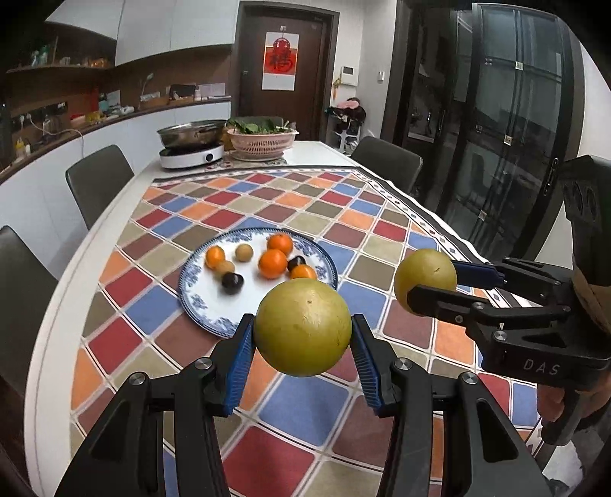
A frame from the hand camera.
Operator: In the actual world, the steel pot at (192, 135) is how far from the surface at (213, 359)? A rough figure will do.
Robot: about 774 millimeters
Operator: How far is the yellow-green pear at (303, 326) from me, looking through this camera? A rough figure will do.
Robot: about 92 millimeters
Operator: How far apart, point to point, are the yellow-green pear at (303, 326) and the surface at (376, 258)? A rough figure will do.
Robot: about 320 millimeters
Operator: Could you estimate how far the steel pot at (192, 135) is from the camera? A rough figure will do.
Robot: about 626 millimeters
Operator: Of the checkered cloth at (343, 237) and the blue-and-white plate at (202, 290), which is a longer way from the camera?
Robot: the checkered cloth
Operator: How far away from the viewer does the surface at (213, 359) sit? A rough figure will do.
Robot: about 78 millimeters
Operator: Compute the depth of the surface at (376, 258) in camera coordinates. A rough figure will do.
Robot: about 385 millimeters
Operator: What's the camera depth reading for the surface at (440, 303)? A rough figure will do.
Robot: about 120 millimeters
